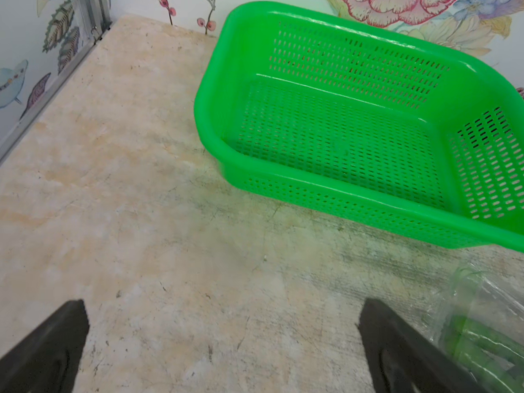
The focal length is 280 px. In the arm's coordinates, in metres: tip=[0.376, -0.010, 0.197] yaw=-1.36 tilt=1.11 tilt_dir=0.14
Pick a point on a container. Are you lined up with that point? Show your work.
Container: at (500, 337)
Spot straight below the gripper: (194, 355)
Error right in the image ≈ 0.277 m
Error up in the image ≈ 0.011 m
Image right, in the arm's axes = (cos(yaw), sin(yaw)) = (cos(-1.36), sin(-1.36)) = (0.209, -0.978)
Image up, in the arm's axes = (-sin(yaw), cos(yaw)) = (0.978, 0.209)
Move = error right × image right + error up × image up = 0.277 × (0.209, -0.978) + 0.011 × (0.978, 0.209) = (0.069, -0.269) m
New position = tip + move = (0.376, -0.010) + (0.069, -0.269) = (0.445, -0.279) m
Length of the move = √(0.069² + (-0.269)²) = 0.278 m
Lined up (within 0.02 m)? 0.278 ≥ 0.02, so no
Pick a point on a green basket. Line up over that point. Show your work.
Green basket: at (353, 121)
Spot straight below the gripper: (194, 355)
Error right in the image ≈ 0.220 m
Error up in the image ≈ 0.271 m
Image right, in the arm's axes = (cos(yaw), sin(yaw)) = (cos(-1.36), sin(-1.36)) = (0.209, -0.978)
Image up, in the arm's axes = (-sin(yaw), cos(yaw)) = (0.978, 0.209)
Move = error right × image right + error up × image up = 0.220 × (0.209, -0.978) + 0.271 × (0.978, 0.209) = (0.311, -0.159) m
New position = tip + move = (0.376, -0.010) + (0.311, -0.159) = (0.687, -0.169) m
Length of the move = √(0.311² + (-0.159)²) = 0.349 m
Lined up before the move (within 0.02 m)? 0.349 ≥ 0.02, so no
